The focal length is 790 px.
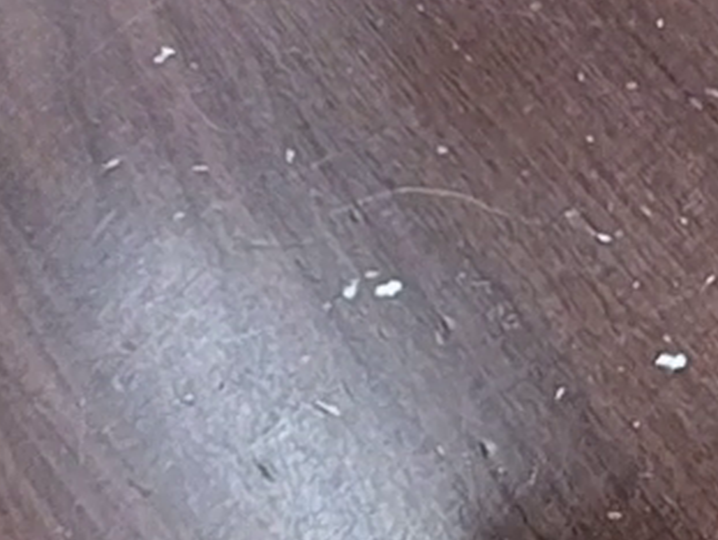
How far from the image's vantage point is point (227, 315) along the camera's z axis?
14.7 cm

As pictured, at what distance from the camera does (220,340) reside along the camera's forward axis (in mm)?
147

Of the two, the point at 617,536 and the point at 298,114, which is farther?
the point at 298,114

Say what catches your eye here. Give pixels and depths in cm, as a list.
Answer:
- table [659, 178]: 12.5 cm

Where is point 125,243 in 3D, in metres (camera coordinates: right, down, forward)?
(-0.048, -0.005, 0.156)

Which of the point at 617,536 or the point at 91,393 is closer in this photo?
the point at 617,536

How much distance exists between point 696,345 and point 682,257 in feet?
0.049

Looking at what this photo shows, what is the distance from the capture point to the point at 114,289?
0.511 ft

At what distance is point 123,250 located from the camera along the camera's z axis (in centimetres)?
15.6

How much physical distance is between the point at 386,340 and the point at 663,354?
0.048 metres

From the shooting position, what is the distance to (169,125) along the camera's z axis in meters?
0.156

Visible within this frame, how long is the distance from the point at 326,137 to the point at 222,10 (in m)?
0.038

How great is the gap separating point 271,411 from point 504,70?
7.5cm

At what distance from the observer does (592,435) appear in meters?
0.124

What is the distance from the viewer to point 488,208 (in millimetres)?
134

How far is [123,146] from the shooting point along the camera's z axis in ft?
0.522

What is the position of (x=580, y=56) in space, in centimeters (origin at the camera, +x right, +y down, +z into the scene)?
(3.9, -3.8, 13.2)
